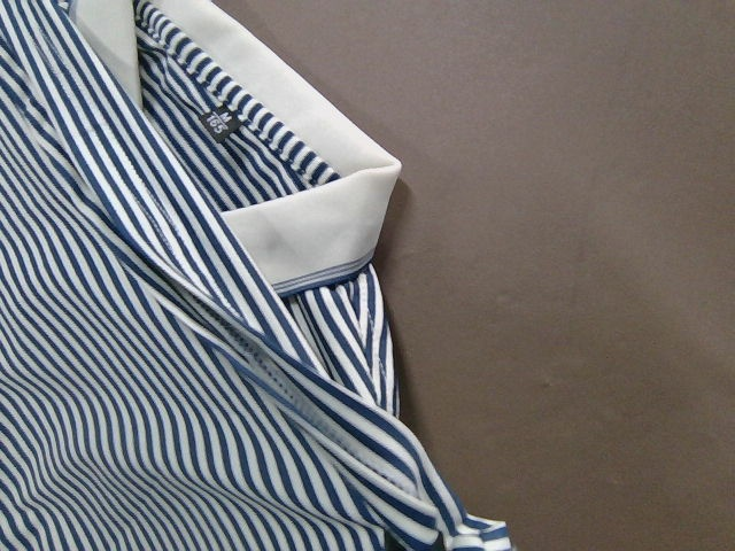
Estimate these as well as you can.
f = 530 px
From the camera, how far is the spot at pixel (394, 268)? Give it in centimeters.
21.8 centimeters
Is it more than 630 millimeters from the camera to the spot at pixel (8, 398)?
no
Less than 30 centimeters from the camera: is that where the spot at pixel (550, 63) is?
yes
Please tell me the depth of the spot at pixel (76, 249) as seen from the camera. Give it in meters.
0.243 meters
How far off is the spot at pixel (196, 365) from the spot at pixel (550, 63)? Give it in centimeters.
18.7 centimeters
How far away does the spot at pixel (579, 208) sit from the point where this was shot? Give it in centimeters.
20.1 centimeters
